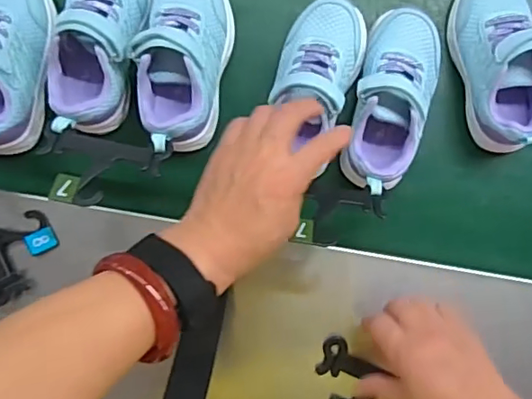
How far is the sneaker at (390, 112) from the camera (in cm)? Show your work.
Edge pixels: (415, 8), (370, 193)
Real size across the view ≈ 16.8 cm
Size in pixels = √((415 − 370)² + (193 − 8)²) = 190 px
Focal length ≈ 540 px
Distance = focal length × real size / size in pixels = 540 × 16.8 / 190 = 47.7 cm
